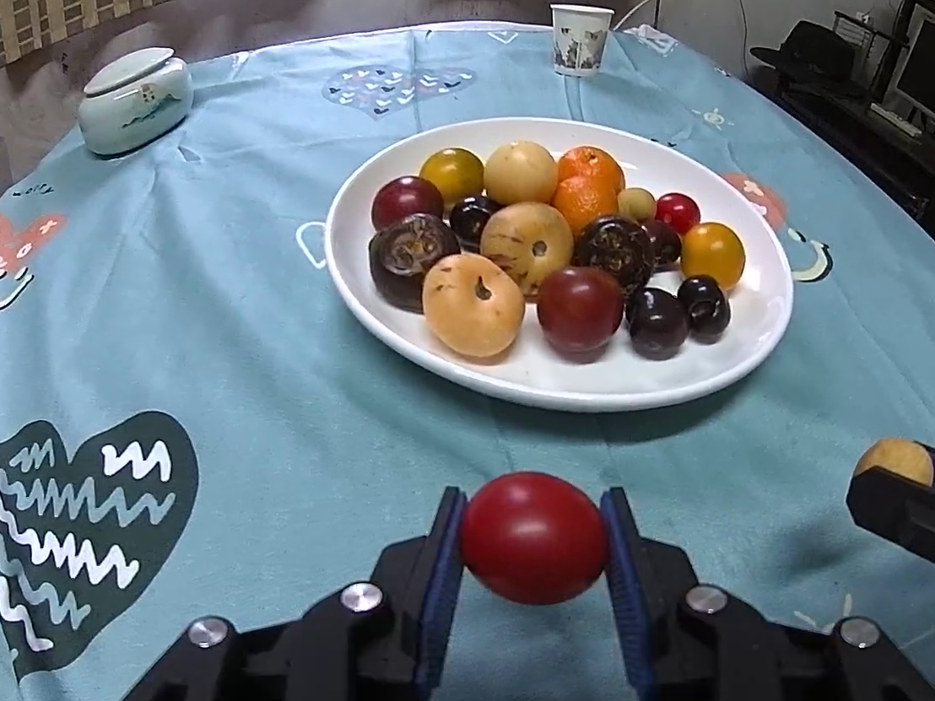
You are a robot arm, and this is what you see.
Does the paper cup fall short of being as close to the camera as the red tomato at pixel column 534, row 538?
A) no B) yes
B
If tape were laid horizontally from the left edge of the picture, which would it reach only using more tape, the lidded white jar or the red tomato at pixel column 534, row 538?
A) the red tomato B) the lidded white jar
A
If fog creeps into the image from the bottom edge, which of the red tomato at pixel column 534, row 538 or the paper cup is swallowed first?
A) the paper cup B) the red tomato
B
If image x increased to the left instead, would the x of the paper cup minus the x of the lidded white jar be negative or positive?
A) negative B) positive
A
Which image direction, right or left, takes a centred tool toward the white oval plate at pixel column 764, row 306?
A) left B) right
B
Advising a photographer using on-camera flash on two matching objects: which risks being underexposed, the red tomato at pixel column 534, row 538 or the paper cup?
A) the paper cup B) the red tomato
A
